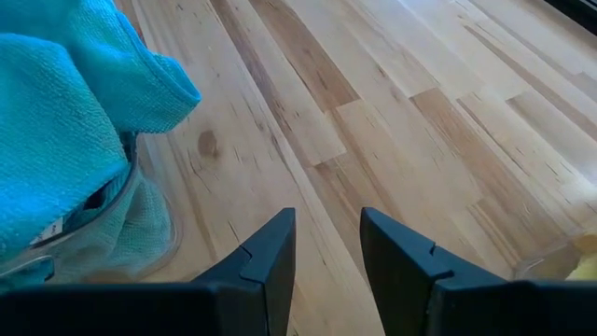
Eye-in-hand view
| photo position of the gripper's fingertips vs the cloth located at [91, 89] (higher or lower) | lower |
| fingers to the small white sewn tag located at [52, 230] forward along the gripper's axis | 0.009 m |
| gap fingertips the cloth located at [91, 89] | 0.134 m |
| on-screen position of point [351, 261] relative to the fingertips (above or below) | below |
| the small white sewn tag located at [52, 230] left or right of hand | left |
